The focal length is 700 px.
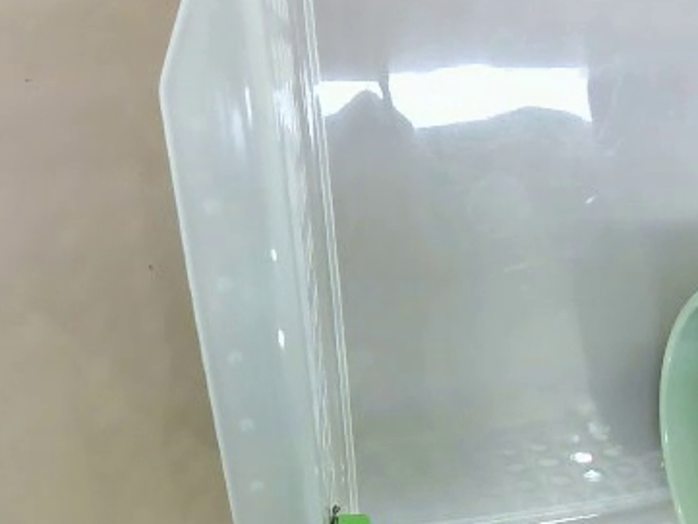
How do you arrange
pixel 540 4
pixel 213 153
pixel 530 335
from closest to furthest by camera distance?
pixel 213 153
pixel 540 4
pixel 530 335

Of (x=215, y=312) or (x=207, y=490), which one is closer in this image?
(x=215, y=312)

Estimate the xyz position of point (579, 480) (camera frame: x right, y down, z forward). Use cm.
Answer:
(6.7, 6.1, 18.6)

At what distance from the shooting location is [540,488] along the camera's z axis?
7.33 inches

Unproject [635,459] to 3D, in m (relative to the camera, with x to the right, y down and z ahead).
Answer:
(0.084, 0.055, 0.186)

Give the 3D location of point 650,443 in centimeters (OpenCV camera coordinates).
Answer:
(8.8, 5.0, 18.5)

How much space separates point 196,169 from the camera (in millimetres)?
80

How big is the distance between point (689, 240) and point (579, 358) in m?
0.042

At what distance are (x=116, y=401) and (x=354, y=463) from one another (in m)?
0.066

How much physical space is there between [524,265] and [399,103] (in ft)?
0.159

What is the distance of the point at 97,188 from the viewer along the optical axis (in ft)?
0.509

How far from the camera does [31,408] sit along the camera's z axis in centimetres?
16.8

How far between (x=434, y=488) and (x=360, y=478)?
0.81 inches

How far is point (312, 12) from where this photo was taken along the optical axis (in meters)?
0.145

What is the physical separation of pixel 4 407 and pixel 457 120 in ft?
0.442

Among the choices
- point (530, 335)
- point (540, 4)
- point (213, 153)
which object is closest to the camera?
point (213, 153)

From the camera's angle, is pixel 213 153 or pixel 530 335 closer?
pixel 213 153

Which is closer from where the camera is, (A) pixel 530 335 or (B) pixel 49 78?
(B) pixel 49 78

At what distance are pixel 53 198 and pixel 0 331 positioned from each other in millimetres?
38

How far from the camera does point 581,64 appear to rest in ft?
0.498

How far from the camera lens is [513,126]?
0.509 ft

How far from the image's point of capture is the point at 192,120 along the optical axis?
0.079m

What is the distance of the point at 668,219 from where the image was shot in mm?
164
